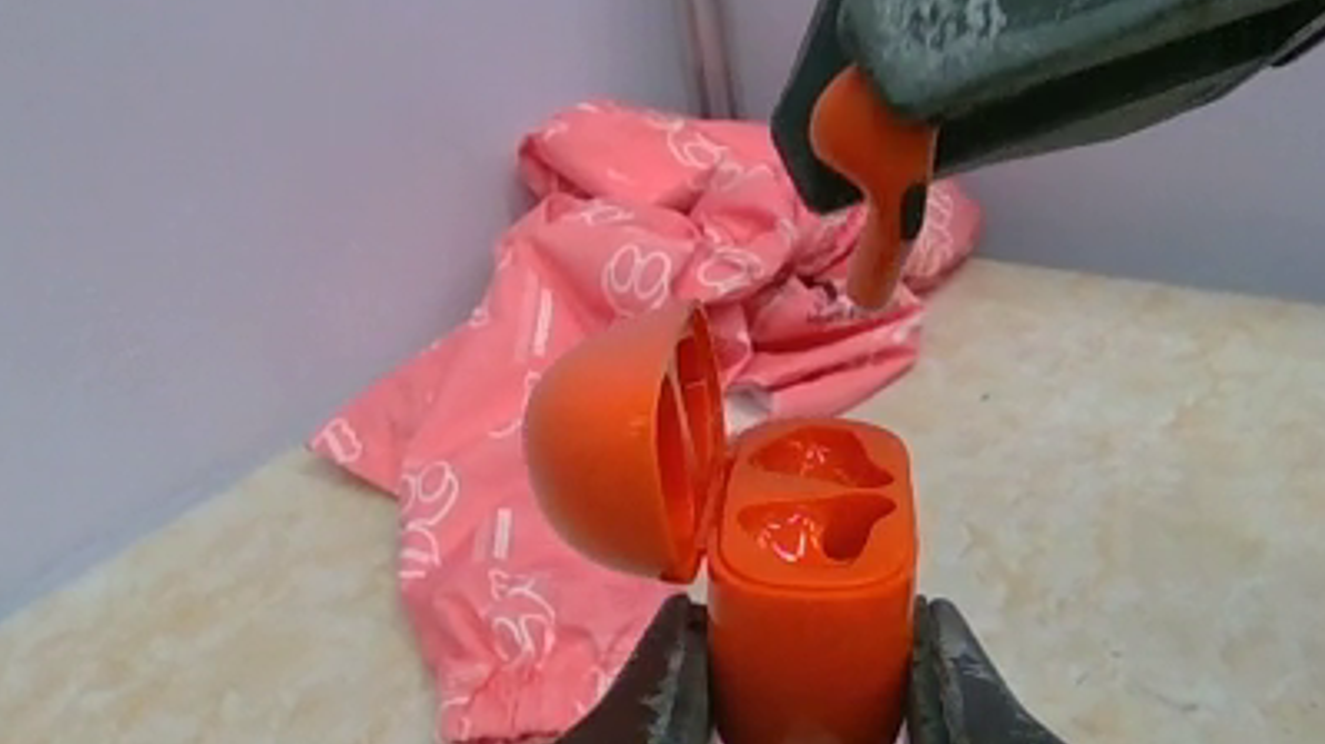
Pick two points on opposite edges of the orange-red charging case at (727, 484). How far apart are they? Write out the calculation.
True size ≈ 4.7 cm
Edge pixels: (608, 330), (901, 708)
Size in pixels = √((901 - 608)² + (708 - 330)²) = 478 px
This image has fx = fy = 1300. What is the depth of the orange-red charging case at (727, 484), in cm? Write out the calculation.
Depth = focal length × true size / size in pixels = 1300 × 4.7 / 478 = 12.8 cm
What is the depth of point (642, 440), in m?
0.117
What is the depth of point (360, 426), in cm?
71.1
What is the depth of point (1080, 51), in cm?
13.5
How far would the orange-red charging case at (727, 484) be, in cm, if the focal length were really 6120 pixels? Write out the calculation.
Depth = focal length × true size / size in pixels = 6120 × 4.7 / 478 = 60.2 cm
